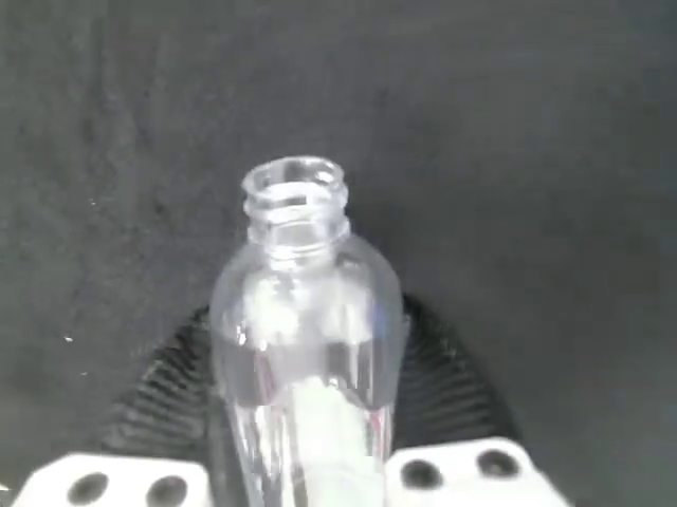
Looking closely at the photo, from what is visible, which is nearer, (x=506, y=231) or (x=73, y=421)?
(x=506, y=231)

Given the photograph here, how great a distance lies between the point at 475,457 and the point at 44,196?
132mm

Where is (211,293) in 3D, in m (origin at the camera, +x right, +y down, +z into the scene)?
(-0.038, 0.014, 0.152)

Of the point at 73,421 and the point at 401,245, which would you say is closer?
the point at 401,245

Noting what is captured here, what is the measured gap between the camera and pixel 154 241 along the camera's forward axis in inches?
5.68

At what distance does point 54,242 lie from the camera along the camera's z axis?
0.476 ft

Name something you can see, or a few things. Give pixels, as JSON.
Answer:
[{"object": "clear bottle", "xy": [302, 306]}]

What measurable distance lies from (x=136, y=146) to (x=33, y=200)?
0.121 feet

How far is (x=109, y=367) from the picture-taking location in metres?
0.166

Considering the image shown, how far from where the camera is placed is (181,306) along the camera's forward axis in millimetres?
155

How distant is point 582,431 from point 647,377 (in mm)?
30

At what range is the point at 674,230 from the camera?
139 millimetres

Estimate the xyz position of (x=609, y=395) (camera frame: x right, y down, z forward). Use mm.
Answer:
(96, 51, 167)

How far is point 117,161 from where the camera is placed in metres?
0.134

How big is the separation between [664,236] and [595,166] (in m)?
0.033

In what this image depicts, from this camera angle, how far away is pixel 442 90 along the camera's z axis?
0.404 ft

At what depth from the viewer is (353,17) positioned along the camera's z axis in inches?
4.57
